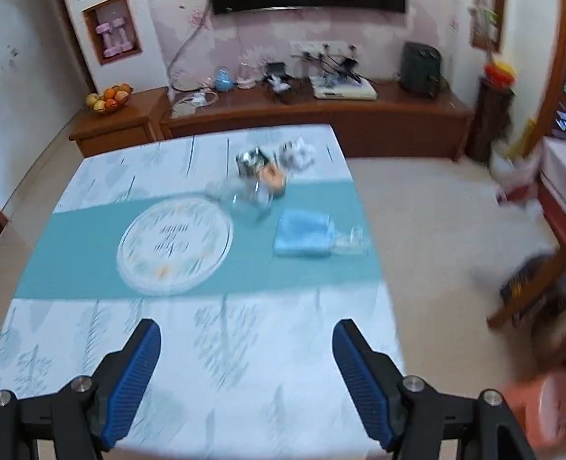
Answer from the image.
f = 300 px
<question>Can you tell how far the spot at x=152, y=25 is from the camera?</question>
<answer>Depth: 1.229 metres.</answer>
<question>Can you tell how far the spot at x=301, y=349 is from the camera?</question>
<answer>Depth: 0.347 metres.</answer>
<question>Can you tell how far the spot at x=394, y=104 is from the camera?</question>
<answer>Depth: 1.418 metres.</answer>
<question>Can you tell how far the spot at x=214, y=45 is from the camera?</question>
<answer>Depth: 1.455 metres.</answer>
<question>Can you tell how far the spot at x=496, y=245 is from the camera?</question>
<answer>Depth: 1.247 metres.</answer>
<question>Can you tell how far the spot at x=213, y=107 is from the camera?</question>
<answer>Depth: 1.457 metres.</answer>
